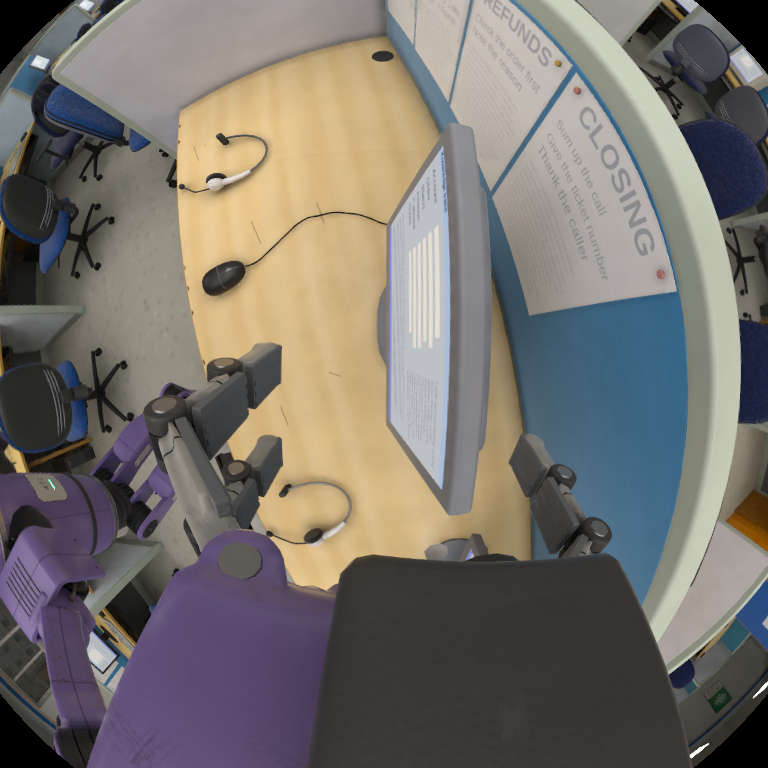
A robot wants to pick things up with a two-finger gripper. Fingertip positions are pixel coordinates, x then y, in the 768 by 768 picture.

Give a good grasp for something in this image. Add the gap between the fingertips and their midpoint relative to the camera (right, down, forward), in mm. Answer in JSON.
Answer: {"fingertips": [[223, 260], [234, 293]], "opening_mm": 85, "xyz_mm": [-333, -231, 551]}

